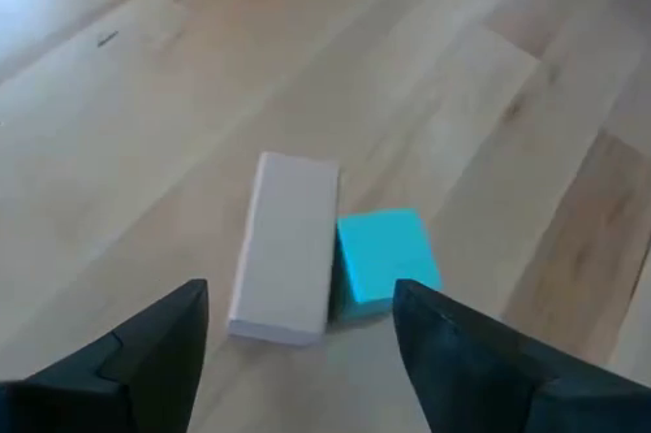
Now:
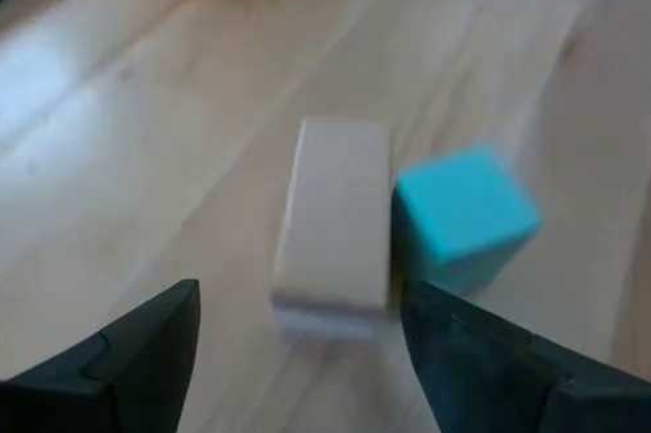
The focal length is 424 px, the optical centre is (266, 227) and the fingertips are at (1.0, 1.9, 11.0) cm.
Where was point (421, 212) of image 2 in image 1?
[348, 260]
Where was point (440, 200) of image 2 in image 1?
[368, 253]
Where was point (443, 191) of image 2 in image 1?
[371, 245]
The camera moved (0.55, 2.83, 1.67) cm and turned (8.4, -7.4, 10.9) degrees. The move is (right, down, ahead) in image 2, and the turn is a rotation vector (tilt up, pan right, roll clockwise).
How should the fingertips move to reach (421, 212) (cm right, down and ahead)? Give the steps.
In image 1: (348, 260)
Lens distortion: small
Corrected for the turn = (348, 260) rotated by (-8.4, 7.4, -10.9) degrees = (420, 303)
Parallax in y = 303 - 212 = 91 px
Pixels from centre = 303 - 227 = 76 px
Depth = (focal length * move down - pixels from centre * move ahead) / parallax = (424 * 2.83 - 76 * 1.67) / 91 = (1199.92 - 126.92) / 91 = 1073 / 91 = 11.8 cm
Right of the camera = (x - centre x) * depth / focal length = (421 - 266) * 11.8 / 424 = 4.3 cm
Down from the camera = (y - centre y) * depth / focal length = (212 - 227) * 11.8 / 424 = -0.4 cm
Offset = (right, down, depth) - fingertips = (4.3, -0.4, 11.8) - (1.0, 1.9, 11.0) = (3.3, -2.3, 0.8) cm
Between the fingers? no
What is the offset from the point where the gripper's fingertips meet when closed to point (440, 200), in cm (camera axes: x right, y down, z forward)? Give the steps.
In image 1: (368, 253)
Lens distortion: small
Corrected for the turn = (368, 253) rotated by (-8.4, 7.4, -10.9) degrees = (440, 292)
Parallax in y = 292 - 200 = 92 px
Pixels from centre = 292 - 227 = 65 px
Depth = (focal length * move down - pixels from centre * move ahead) / parallax = (424 * 2.83 - 65 * 1.67) / 92 = (1199.92 - 108.55) / 92 = 1091.37 / 92 = 11.9 cm
Right of the camera = (x - centre x) * depth / focal length = (440 - 266) * 11.9 / 424 = 4.9 cm
Down from the camera = (y - centre y) * depth / focal length = (200 - 227) * 11.9 / 424 = -0.8 cm
Offset = (right, down, depth) - fingertips = (4.9, -0.8, 11.9) - (1.0, 1.9, 11.0) = (3.9, -2.7, 0.9) cm
Between the fingers? no
